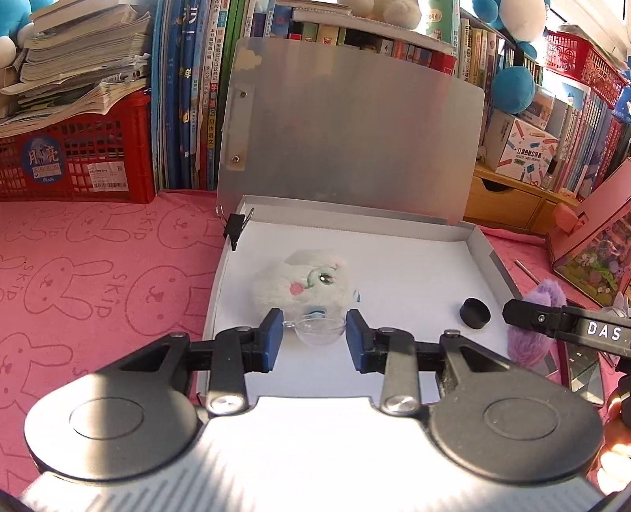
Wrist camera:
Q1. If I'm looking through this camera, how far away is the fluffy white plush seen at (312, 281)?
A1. Close to 0.222 metres.

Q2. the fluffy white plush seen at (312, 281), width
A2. About 0.077 metres across.

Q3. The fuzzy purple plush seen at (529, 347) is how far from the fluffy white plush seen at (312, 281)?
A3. About 0.173 metres.

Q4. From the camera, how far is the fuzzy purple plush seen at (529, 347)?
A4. It's roughly 0.160 metres from the lens.

